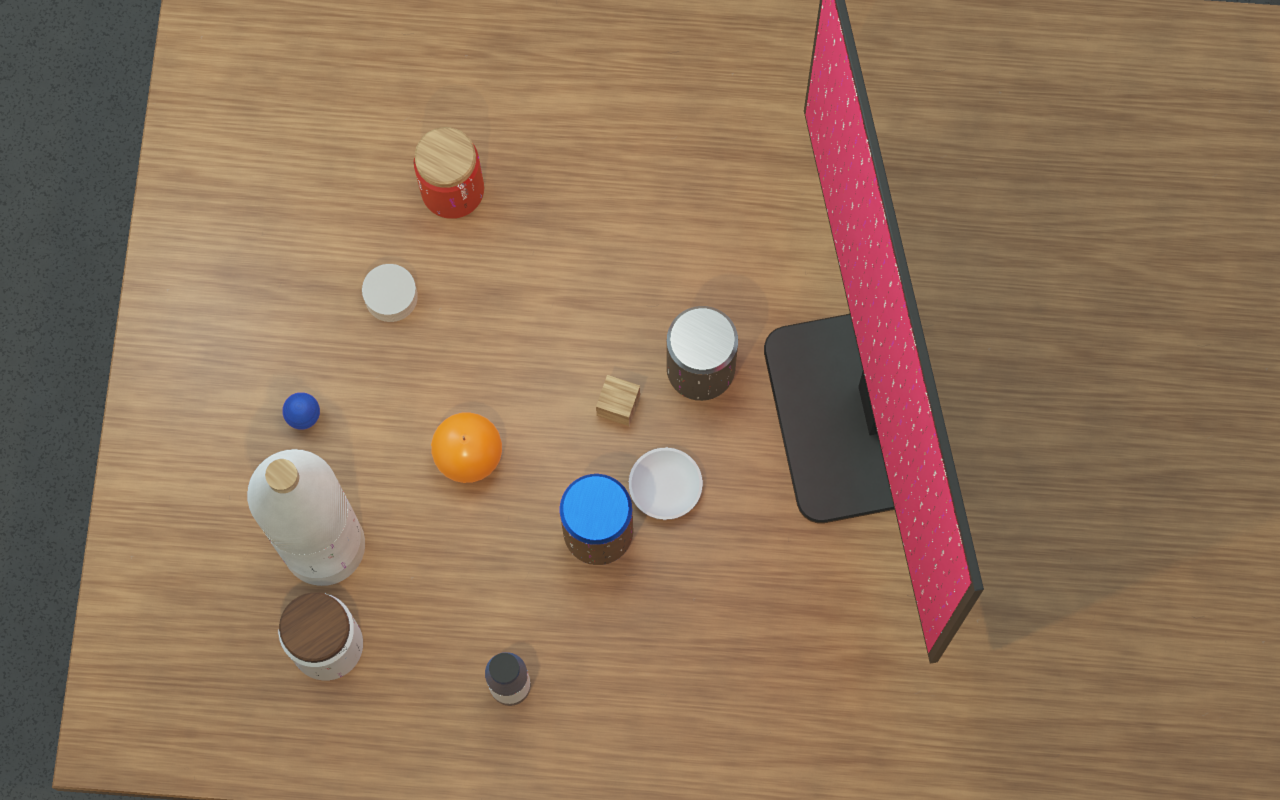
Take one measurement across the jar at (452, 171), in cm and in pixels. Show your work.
Real size: about 6.8 cm
Edges: (417, 180), (479, 165)
Size in pixels = sqrt((479 - 417)^2 + (180 - 165)^2) = 64 px
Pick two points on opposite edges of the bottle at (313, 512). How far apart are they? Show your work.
Real size: about 8.4 cm
Edges: (271, 541), (343, 493)
Size in pixels = sqrt((343 - 271)^2 + (541 - 493)^2) = 87 px
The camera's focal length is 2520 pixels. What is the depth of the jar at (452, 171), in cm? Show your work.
Distance = focal length * real size / size in pixels = 2520 * 6.8 / 64 = 267.8 cm
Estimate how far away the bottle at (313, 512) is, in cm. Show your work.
Distance = focal length * real size / size in pixels = 2520 * 8.4 / 87 = 243.3 cm
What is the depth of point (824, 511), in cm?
265.9
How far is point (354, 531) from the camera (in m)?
2.573
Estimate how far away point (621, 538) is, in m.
2.574
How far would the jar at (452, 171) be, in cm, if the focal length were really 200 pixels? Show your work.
Distance = focal length * real size / size in pixels = 200 * 6.8 / 64 = 21.2 cm
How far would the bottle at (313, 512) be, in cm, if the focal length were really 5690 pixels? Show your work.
Distance = focal length * real size / size in pixels = 5690 * 8.4 / 87 = 549.4 cm
